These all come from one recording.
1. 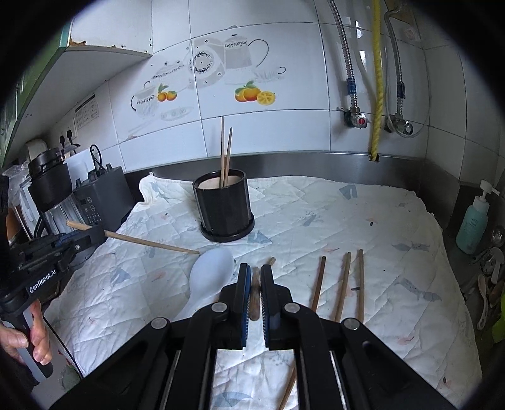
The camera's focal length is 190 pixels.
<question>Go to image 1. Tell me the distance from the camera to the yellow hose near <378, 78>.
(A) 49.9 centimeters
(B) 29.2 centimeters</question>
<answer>(B) 29.2 centimeters</answer>
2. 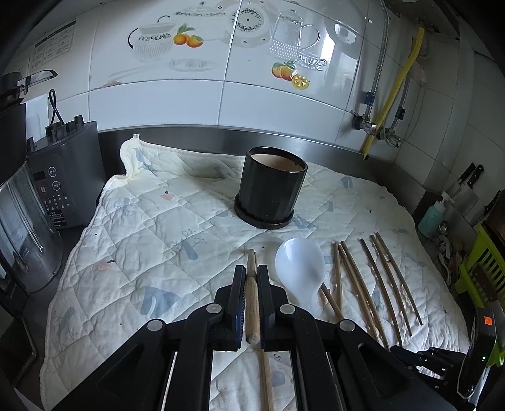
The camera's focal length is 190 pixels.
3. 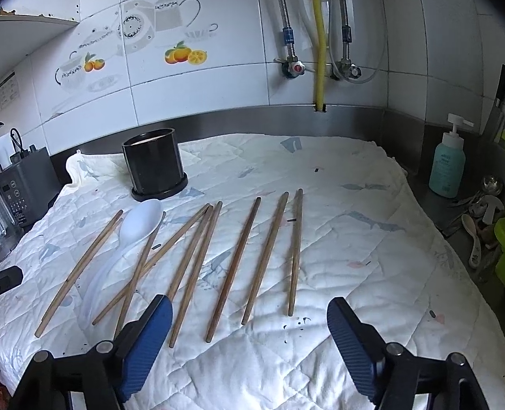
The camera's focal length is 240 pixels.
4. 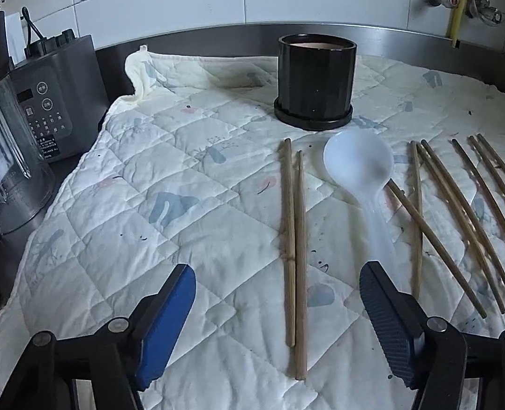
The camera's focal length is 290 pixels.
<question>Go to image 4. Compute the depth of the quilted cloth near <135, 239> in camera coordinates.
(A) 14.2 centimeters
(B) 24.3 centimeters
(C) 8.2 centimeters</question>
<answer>(B) 24.3 centimeters</answer>
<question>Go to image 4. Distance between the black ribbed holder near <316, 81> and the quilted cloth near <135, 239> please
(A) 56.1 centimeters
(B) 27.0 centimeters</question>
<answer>(B) 27.0 centimeters</answer>
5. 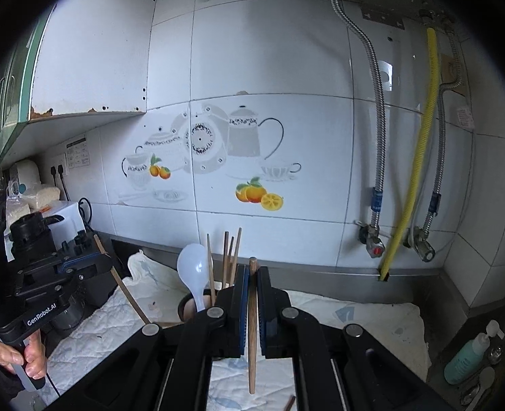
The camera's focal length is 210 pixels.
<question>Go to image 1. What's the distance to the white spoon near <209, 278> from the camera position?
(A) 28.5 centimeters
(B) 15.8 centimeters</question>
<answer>(A) 28.5 centimeters</answer>
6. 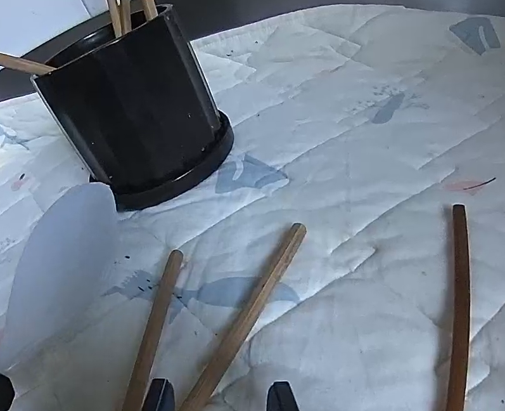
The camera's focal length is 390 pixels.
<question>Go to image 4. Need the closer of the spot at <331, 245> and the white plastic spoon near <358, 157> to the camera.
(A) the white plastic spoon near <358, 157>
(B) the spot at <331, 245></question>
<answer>(B) the spot at <331, 245></answer>
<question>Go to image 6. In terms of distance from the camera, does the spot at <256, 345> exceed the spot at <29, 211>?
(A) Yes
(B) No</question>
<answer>(B) No</answer>
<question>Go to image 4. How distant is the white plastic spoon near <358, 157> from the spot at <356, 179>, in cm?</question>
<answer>3.3 centimeters.</answer>
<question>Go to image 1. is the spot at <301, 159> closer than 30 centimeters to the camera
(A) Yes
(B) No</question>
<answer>(B) No</answer>
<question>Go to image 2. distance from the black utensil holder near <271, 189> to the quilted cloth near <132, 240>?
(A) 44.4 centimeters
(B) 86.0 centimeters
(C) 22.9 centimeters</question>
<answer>(C) 22.9 centimeters</answer>
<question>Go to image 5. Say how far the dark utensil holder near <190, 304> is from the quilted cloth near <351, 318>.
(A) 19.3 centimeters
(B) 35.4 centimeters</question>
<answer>(B) 35.4 centimeters</answer>
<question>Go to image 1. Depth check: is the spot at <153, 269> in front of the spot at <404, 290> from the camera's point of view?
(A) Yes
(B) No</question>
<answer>(B) No</answer>
